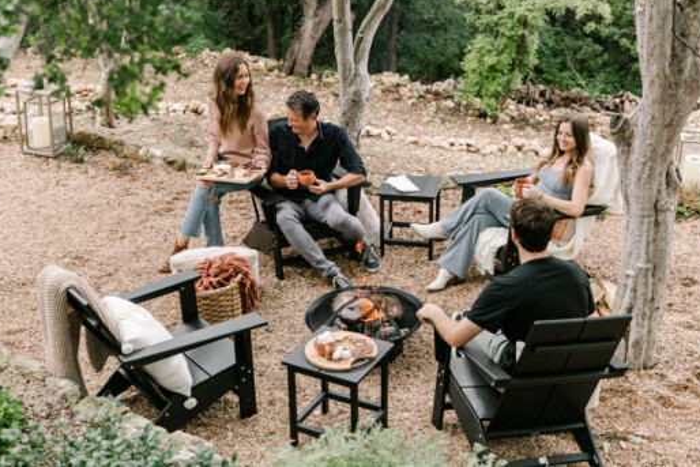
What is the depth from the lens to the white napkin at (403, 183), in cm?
546.9
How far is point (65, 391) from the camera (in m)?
3.178
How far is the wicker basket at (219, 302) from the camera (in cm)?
429.3
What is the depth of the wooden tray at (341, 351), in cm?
332.8
